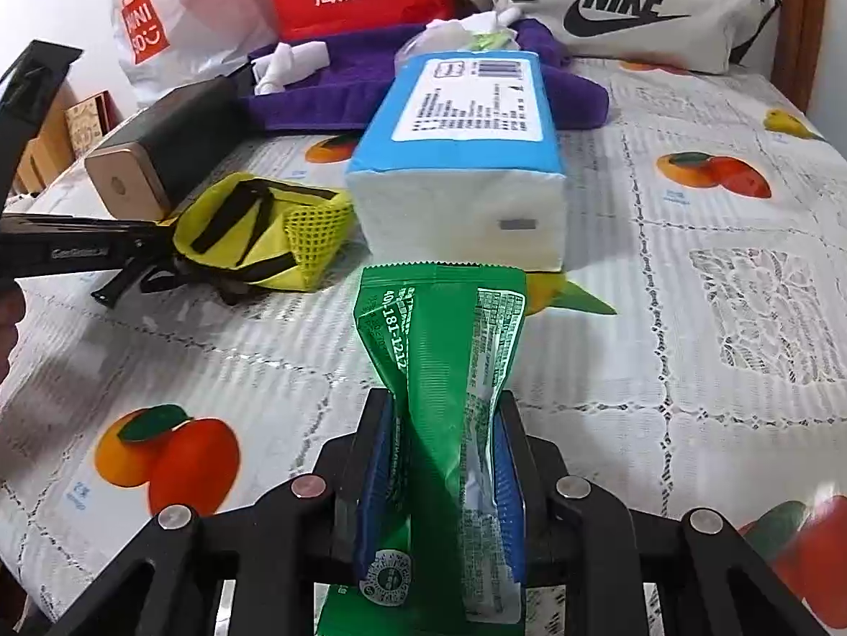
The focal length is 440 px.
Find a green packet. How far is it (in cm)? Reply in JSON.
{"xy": [437, 594], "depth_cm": 8.2}
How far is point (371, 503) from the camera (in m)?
0.072
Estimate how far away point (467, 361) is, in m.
0.116
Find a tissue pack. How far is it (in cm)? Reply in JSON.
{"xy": [453, 171], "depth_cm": 16.6}
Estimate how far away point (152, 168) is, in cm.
25.6
